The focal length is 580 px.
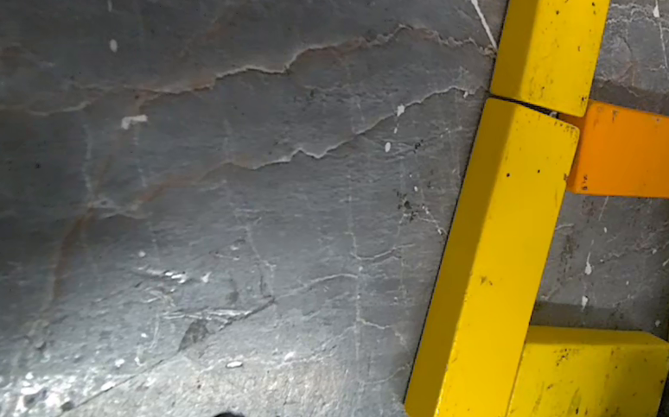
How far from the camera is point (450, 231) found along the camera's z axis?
169mm

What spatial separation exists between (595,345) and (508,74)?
9.8 centimetres

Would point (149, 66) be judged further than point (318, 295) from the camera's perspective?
No

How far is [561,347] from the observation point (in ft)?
0.61

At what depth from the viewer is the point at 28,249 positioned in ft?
0.42

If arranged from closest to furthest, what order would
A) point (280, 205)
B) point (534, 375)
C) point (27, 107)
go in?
1. point (27, 107)
2. point (280, 205)
3. point (534, 375)

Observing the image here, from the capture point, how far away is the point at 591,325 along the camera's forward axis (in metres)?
0.21

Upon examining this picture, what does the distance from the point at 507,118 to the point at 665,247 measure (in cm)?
12.1

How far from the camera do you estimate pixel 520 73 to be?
152 mm

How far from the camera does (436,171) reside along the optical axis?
16.4cm

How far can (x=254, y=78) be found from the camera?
0.14 meters

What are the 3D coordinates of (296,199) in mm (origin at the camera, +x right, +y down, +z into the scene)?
(-7, -3, 147)

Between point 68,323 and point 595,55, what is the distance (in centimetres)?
14.6

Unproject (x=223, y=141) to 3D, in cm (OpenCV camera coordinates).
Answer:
(-2.3, -1.5, 13.6)

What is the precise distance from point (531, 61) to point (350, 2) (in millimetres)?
52

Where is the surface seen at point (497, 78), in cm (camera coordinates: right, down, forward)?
(4.8, -3.6, 16.0)

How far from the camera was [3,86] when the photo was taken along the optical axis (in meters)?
0.12

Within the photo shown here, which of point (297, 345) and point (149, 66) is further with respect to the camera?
point (297, 345)

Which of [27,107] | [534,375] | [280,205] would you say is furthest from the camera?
[534,375]

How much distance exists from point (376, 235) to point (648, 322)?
0.14 meters

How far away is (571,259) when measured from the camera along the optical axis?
19.9 cm

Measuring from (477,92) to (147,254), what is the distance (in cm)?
9.3

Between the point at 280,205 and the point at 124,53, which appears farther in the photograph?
the point at 280,205
